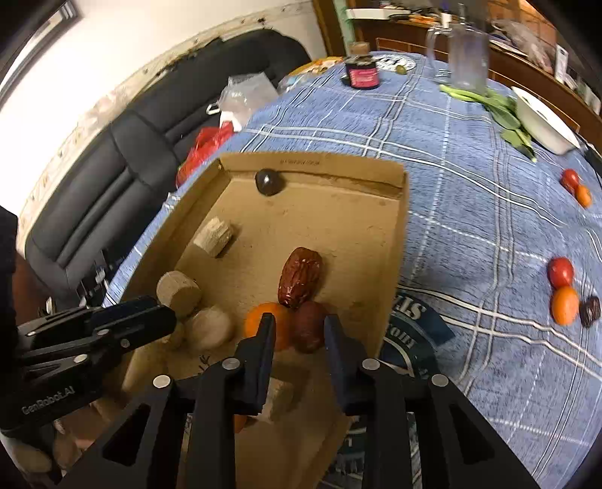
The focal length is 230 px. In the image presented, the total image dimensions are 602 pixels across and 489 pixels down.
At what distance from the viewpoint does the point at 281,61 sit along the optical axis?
2.739ft

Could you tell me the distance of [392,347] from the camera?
13.9 cm

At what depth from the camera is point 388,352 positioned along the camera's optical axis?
0.452 ft

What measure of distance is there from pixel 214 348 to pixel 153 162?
0.937 meters

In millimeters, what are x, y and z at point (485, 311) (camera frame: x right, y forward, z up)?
(142, 129, -39)

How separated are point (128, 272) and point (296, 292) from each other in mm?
208

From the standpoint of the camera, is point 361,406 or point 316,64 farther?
point 316,64

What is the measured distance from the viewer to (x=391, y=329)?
145 mm

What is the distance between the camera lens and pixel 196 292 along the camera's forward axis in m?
0.177

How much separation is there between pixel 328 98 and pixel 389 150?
172mm

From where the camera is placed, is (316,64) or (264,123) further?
(316,64)

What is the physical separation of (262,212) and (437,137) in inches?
9.12

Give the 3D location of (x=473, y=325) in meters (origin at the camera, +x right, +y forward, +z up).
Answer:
(0.129, 0.128, -0.048)

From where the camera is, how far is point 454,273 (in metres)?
0.150

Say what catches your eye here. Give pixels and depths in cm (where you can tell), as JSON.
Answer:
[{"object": "orange", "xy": [283, 323], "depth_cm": 14.0}, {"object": "cardboard tray", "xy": [391, 240]}, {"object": "blue cloth", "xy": [470, 195], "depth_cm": 17.4}, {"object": "red date", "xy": [300, 276], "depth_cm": 15.4}]

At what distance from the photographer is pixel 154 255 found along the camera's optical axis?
0.196 m

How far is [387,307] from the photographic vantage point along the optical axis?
121mm

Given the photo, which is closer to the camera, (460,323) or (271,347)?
(271,347)
